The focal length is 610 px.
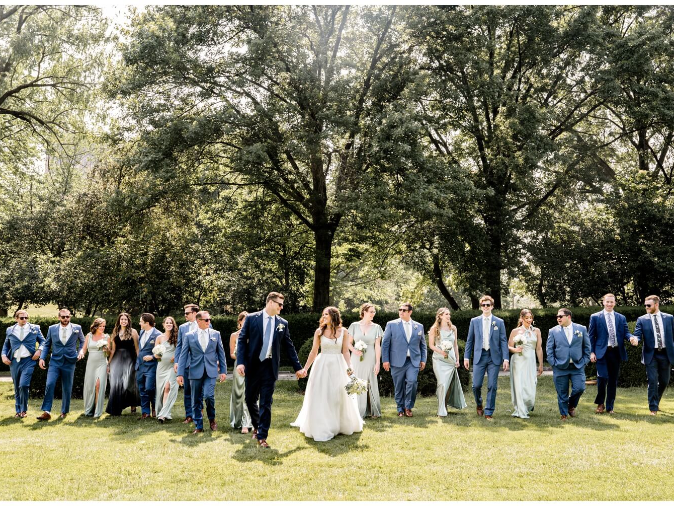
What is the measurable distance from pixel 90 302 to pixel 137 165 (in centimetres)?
650

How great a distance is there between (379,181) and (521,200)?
28.2ft

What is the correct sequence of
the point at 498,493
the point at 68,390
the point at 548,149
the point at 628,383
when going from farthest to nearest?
1. the point at 548,149
2. the point at 628,383
3. the point at 68,390
4. the point at 498,493

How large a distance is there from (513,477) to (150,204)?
53.2 feet

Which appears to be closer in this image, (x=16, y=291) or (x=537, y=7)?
(x=537, y=7)

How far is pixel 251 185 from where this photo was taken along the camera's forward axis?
2342 centimetres

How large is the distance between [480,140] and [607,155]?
7520mm

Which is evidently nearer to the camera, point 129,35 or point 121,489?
point 121,489

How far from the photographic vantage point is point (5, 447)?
329 inches

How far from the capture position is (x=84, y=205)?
83.5 feet

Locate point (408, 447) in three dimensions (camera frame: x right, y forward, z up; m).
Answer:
(0.95, 8.18, -2.60)

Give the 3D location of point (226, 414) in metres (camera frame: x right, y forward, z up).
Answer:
(-2.06, 11.30, -2.99)

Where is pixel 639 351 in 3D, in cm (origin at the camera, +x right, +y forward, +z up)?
(742, 1505, -242)

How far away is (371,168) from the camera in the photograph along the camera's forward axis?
20.9 meters

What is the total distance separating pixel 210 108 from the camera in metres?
21.0

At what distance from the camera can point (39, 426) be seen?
10.2 metres

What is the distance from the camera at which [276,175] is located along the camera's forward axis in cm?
2181

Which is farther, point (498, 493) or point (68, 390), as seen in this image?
point (68, 390)

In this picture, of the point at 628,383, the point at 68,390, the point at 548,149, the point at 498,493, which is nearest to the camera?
the point at 498,493

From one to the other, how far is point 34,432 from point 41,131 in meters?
19.4

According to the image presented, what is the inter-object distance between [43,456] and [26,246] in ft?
89.8

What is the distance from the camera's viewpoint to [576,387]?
34.1ft

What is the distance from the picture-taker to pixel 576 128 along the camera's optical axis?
29.2 metres
